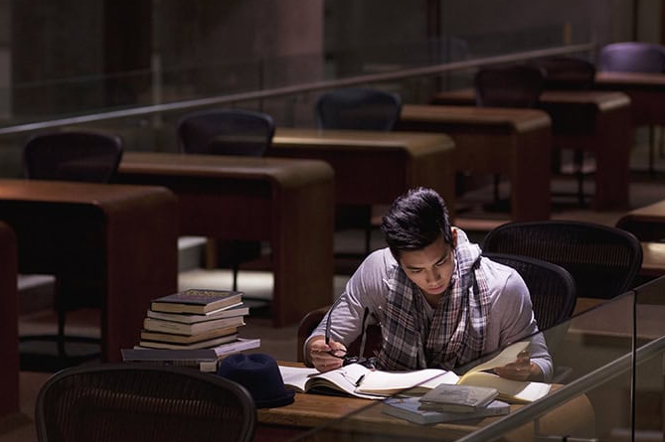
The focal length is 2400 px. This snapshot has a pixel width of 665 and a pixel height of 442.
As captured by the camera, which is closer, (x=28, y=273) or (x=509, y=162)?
(x=28, y=273)

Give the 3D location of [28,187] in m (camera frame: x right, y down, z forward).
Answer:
(-1.35, -0.15, 10.69)

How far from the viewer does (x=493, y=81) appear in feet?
56.7

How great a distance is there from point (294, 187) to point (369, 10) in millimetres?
11699

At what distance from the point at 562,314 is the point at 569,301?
4 centimetres

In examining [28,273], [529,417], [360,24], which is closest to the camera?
[529,417]

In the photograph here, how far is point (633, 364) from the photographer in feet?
15.1

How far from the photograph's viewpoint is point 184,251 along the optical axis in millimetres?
14031

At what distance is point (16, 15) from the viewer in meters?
17.4

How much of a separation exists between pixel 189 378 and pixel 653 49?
16133 mm

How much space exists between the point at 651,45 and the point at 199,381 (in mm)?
16271

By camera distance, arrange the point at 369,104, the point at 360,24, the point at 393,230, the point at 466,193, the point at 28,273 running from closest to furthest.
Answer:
the point at 393,230, the point at 28,273, the point at 369,104, the point at 466,193, the point at 360,24

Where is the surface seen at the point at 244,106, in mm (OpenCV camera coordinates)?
(-556, -719, 15108)

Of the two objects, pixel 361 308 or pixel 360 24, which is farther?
pixel 360 24

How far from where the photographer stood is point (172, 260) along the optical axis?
1067cm

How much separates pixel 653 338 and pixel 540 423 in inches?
30.4

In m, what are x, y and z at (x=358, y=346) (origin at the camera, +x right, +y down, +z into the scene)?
(0.07, 0.34, 6.51)

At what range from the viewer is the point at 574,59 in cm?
1862

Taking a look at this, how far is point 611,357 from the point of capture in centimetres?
441

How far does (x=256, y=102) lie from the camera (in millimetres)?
15164

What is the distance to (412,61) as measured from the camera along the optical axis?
18369 millimetres

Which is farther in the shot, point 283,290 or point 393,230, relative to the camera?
point 283,290

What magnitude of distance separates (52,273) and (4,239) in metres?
1.06
